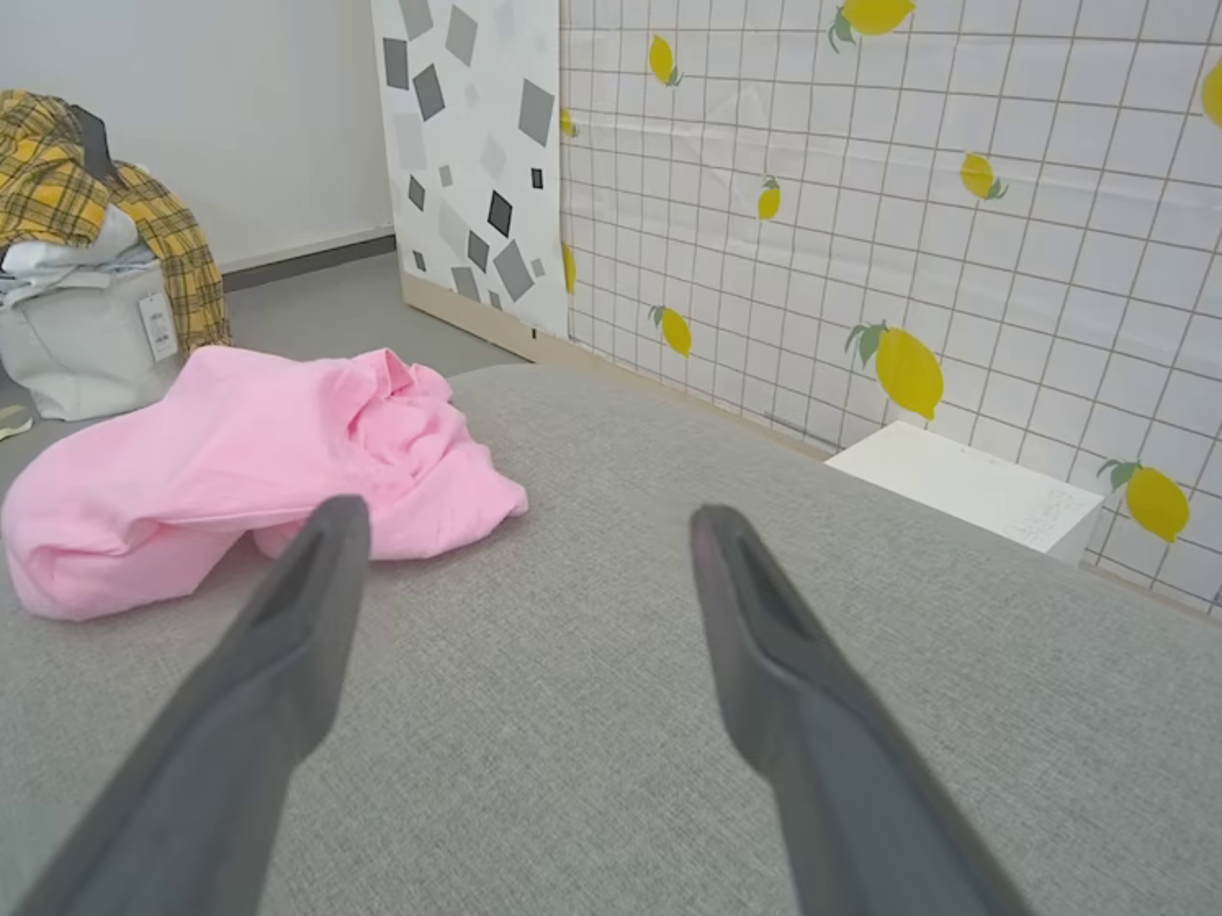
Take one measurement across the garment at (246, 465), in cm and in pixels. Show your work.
Actual size ≈ 21.6 cm
Edges: (4, 509), (467, 425)
Size in pixels = √((467 − 4)² + (509 − 425)²) = 471 px
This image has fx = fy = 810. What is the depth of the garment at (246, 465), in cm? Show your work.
Depth = focal length × actual size / size in pixels = 810 × 21.6 / 471 = 37.1 cm
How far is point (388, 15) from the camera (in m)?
1.423
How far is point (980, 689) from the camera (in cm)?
28.6
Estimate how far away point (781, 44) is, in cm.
86.9
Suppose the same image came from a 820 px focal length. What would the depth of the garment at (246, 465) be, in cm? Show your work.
Depth = focal length × actual size / size in pixels = 820 × 21.6 / 471 = 37.6 cm
